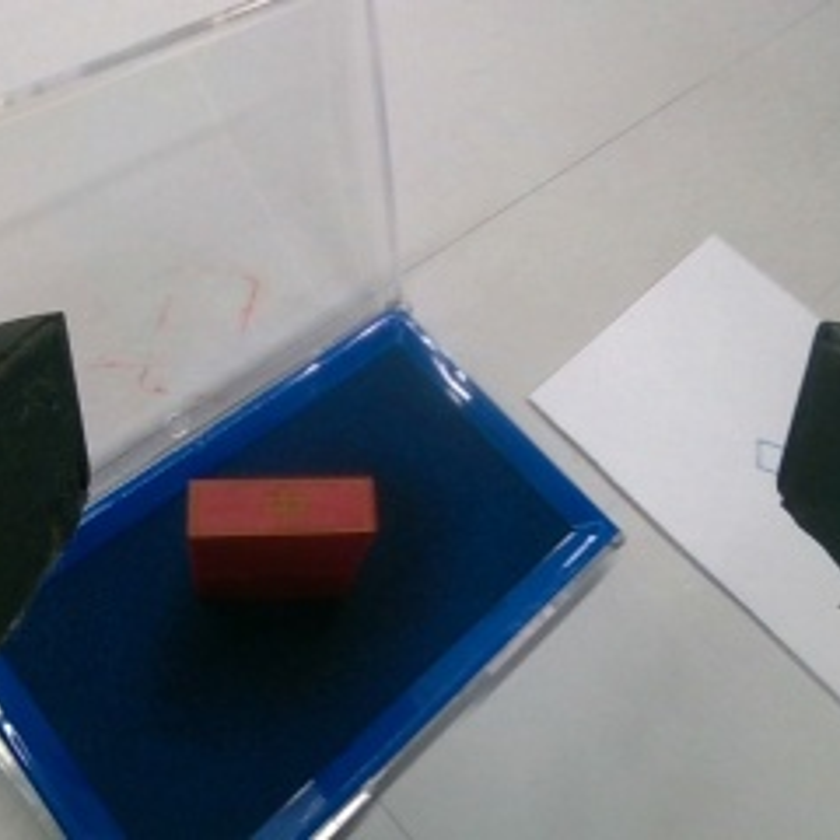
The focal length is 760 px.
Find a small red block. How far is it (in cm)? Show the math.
Pixel: (278, 533)
Edge pixels: (187, 539), (372, 539)
Apparent size = 372 − 187 = 185 px
Real size ≈ 3.2 cm
Depth = focal length × real size / apparent size = 760 × 3.2 / 185 = 13.1 cm
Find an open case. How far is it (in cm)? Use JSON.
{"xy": [169, 701], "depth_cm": 15.4}
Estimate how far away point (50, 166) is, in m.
0.227
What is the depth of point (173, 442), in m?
0.194
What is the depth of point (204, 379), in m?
0.204
